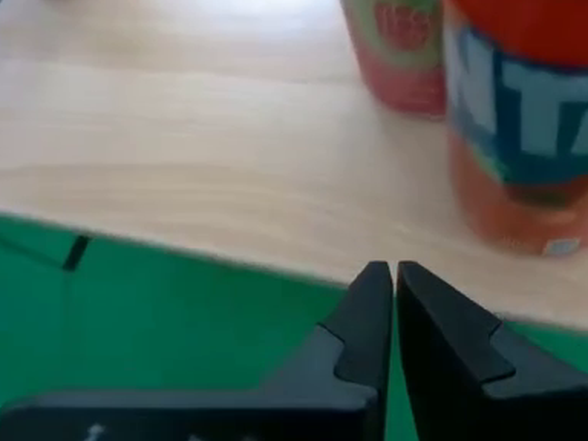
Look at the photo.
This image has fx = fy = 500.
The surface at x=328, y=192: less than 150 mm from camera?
Nope.

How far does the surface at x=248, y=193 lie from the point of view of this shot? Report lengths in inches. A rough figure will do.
9 in or so.

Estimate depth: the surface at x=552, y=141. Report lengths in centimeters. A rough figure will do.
Maybe 10 cm.

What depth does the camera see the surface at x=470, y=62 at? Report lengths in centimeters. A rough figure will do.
The camera is 10 cm from the surface at x=470, y=62.

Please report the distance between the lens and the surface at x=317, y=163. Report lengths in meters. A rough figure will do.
Close to 0.22 m.

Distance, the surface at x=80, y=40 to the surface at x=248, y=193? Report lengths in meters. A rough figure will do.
About 0.16 m apart.

